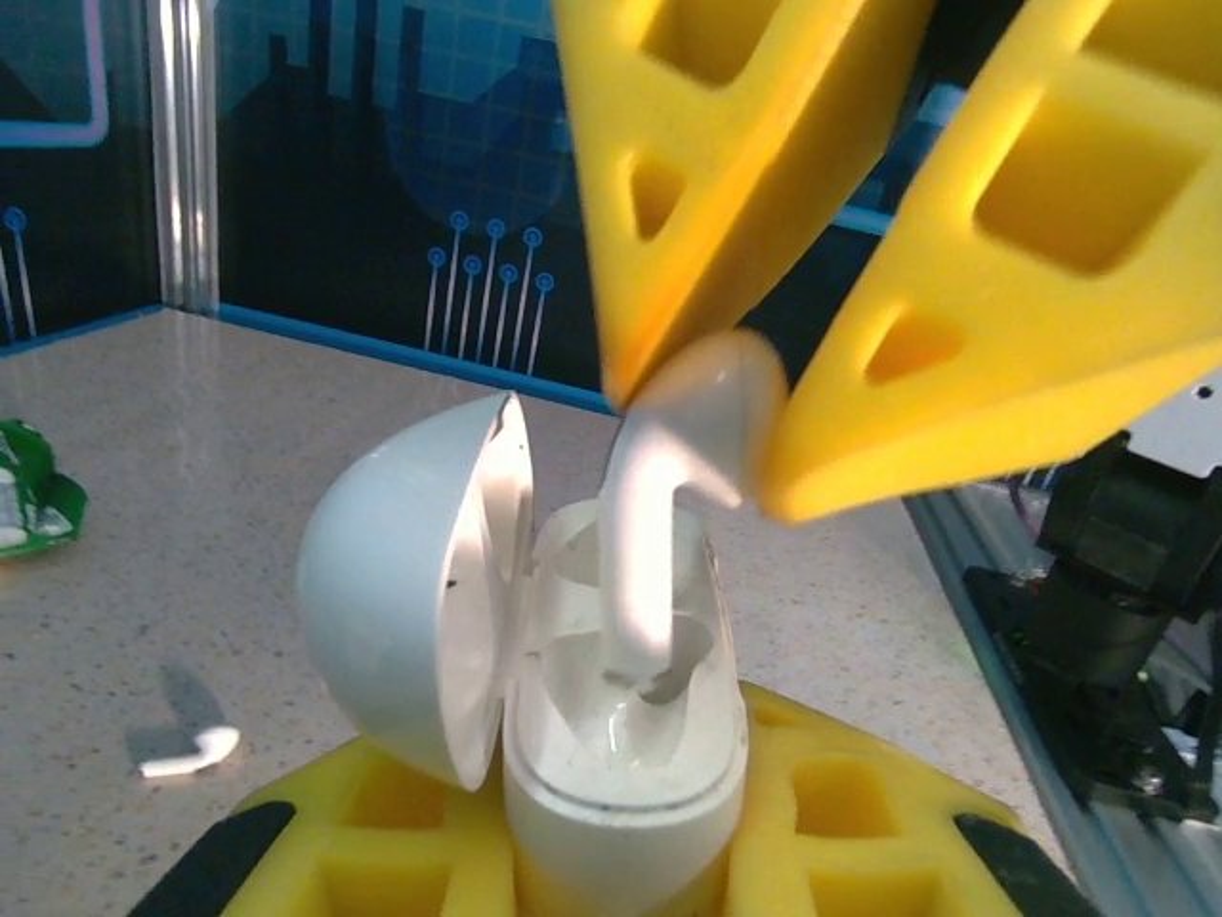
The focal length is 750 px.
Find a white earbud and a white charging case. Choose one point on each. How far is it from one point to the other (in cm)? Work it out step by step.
White earbud: at (659, 507), depth ≈ 6.2 cm
White charging case: at (623, 755), depth ≈ 5.8 cm
Gap in the image plane ≈ 2.0 cm
Depth gap = 6.2 − 5.8 = 0.4 cm
Total distance = √(gap in the image plane² + depth gap²) = √(2.0² + 0.4²) = 2.0 cm
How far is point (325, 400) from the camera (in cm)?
58.9
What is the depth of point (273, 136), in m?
0.705
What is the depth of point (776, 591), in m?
0.465
